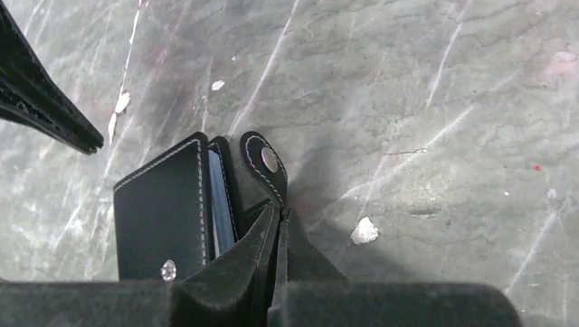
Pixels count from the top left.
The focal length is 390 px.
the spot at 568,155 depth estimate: 11.1 centimetres
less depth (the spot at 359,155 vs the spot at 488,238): the spot at 488,238
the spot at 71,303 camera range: 3.2 centimetres
